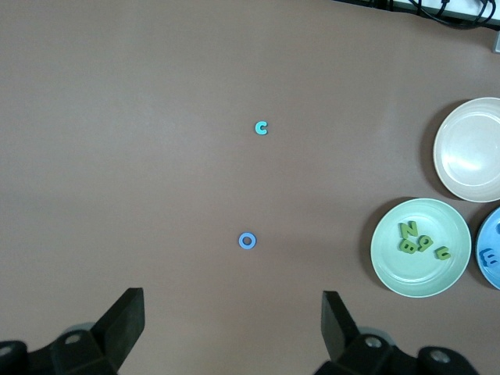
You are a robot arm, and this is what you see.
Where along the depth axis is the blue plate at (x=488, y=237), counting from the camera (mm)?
Depth: 599 mm.

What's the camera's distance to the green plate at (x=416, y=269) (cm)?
Its depth is about 60.6 cm.

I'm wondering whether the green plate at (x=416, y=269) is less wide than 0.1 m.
nope

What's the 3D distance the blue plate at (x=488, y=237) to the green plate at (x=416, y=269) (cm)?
About 15.6 cm apart.

